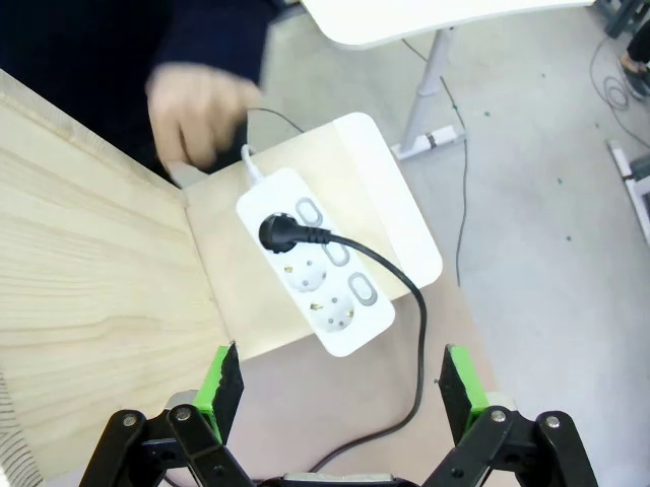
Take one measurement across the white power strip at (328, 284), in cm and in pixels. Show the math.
True span ≈ 17.3 cm
Endpoints: (258, 183), (368, 340)
Apparent span = √((368 − 258)² + (340 − 183)²) = 192 px
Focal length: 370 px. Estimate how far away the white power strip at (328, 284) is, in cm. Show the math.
Distance from the camera = focal length × true span ÷ apparent span = 370 × 17.3 ÷ 192 = 33.3 cm
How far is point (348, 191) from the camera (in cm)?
37.1
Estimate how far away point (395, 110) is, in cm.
142.1
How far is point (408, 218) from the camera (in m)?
0.362
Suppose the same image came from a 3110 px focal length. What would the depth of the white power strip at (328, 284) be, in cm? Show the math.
Distance from the camera = focal length × true span ÷ apparent span = 3110 × 17.3 ÷ 192 = 280.2 cm
